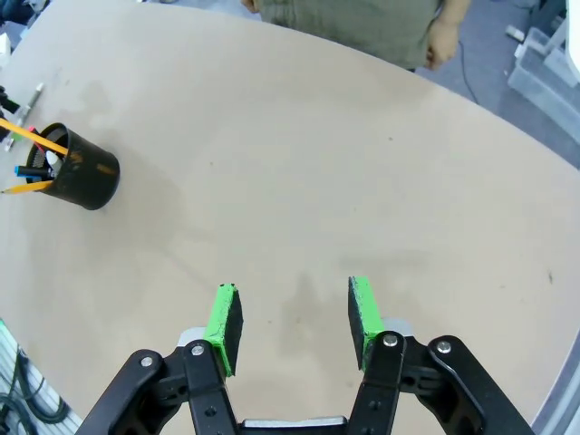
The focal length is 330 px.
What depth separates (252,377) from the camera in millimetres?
311

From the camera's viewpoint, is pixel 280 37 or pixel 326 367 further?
pixel 280 37

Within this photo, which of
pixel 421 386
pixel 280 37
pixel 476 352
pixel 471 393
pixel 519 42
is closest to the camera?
pixel 471 393

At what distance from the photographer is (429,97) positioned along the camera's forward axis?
0.333m

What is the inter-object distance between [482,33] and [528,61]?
0.298 metres

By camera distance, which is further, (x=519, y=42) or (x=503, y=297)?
(x=519, y=42)

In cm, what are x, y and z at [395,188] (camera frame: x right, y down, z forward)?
(10.6, -3.7, 32.2)

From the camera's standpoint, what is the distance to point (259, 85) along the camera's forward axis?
0.367 metres

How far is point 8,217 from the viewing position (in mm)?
405

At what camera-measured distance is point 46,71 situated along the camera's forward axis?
17.84 inches

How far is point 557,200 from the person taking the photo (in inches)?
11.40

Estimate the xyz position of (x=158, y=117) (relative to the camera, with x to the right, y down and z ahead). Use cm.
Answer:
(-17.0, -13.7, 38.2)

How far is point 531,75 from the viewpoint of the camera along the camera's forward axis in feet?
3.827

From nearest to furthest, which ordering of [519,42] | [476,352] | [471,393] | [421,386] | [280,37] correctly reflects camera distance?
[471,393]
[421,386]
[476,352]
[280,37]
[519,42]

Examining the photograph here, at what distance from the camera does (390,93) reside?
341mm

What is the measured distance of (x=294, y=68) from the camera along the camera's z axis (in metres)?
0.364

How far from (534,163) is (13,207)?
75.2 centimetres

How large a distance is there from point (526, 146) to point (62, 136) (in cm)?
54.3

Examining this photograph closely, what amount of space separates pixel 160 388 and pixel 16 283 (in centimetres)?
48.8

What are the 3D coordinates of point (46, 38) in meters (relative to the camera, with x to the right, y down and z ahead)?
(-0.527, -0.402, 0.481)

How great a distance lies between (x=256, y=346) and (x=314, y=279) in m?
0.090

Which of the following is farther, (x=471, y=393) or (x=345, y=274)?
(x=345, y=274)

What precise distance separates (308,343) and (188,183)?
21.5cm
